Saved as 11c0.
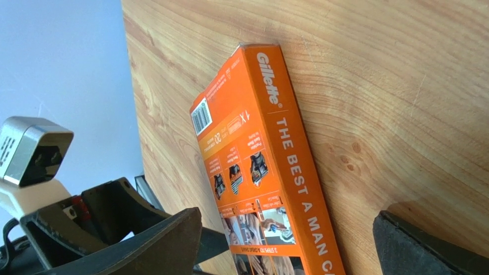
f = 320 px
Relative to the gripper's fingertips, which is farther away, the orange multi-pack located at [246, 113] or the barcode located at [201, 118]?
The barcode.
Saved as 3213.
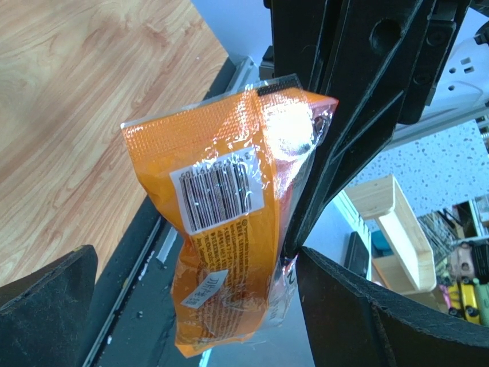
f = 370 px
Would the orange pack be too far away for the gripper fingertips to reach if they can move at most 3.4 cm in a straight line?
Yep.
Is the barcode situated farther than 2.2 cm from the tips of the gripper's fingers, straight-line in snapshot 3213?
Yep.
